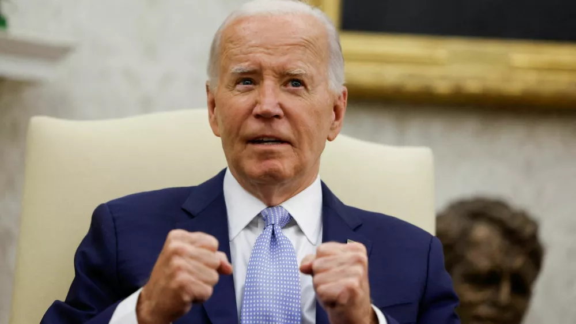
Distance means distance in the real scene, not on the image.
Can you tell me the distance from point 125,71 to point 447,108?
3.84ft

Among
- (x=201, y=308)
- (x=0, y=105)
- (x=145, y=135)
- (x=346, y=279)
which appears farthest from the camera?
(x=0, y=105)

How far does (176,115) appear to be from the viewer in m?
3.59

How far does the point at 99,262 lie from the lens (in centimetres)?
288

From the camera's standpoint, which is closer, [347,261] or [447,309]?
[347,261]

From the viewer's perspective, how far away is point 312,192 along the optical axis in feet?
10.5

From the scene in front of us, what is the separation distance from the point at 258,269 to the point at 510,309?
1.91 m

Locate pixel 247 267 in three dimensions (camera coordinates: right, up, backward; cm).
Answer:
(-8, -21, -292)

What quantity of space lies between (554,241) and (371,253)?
2.34 metres

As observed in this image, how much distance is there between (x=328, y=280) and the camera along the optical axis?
2.39 m

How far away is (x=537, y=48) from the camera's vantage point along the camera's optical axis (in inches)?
208

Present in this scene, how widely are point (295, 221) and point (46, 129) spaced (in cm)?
62

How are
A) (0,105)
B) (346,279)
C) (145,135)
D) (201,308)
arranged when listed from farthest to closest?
(0,105)
(145,135)
(201,308)
(346,279)

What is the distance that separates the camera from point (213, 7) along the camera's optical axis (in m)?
5.38

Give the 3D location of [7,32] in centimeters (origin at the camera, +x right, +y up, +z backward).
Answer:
(-87, 40, -456)

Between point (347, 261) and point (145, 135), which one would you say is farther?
point (145, 135)

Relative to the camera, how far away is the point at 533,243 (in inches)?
187

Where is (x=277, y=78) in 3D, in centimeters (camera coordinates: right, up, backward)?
(-2, 17, -298)

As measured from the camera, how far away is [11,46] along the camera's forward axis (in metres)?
4.57

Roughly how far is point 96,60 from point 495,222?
1.53 meters

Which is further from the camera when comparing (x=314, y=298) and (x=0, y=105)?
(x=0, y=105)

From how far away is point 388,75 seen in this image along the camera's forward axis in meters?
5.15

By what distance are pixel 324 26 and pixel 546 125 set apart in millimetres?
2407
